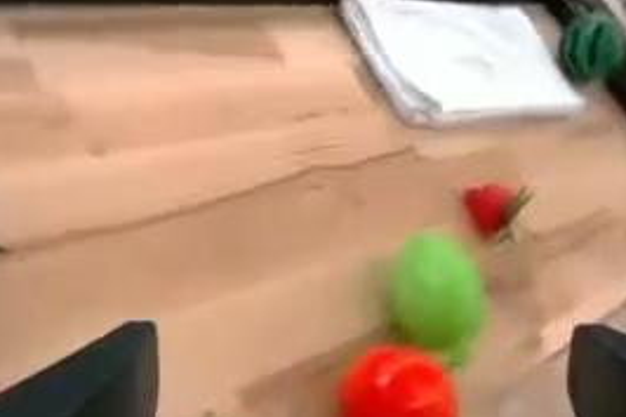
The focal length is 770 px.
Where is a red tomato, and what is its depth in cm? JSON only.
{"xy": [398, 401], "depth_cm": 31.7}
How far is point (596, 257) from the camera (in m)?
0.474
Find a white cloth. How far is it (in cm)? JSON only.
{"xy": [462, 62], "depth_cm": 49.8}
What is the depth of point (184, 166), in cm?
35.9
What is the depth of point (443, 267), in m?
0.373
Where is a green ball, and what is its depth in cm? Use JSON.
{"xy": [436, 276], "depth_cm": 36.9}
